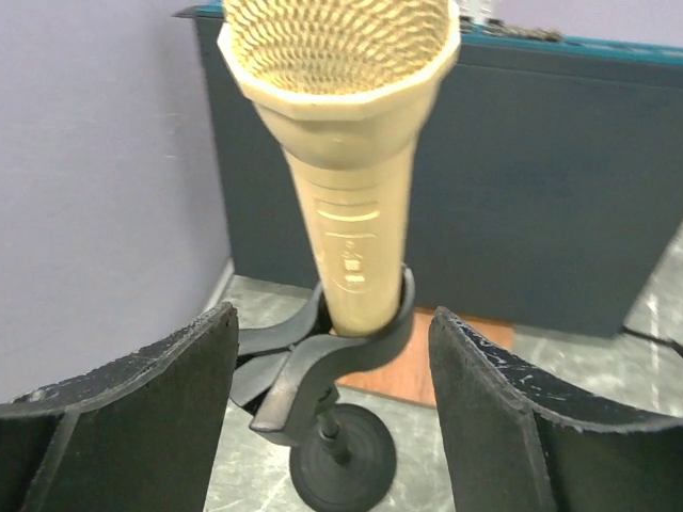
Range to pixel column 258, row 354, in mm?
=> Estimated at 210 millimeters.
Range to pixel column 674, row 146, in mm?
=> Estimated at 358 millimeters.
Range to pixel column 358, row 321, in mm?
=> Estimated at 194 millimeters.
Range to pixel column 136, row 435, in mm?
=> Estimated at 79 millimeters.
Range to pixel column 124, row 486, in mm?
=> Estimated at 75 millimeters.
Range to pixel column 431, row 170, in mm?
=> Estimated at 418 millimeters.
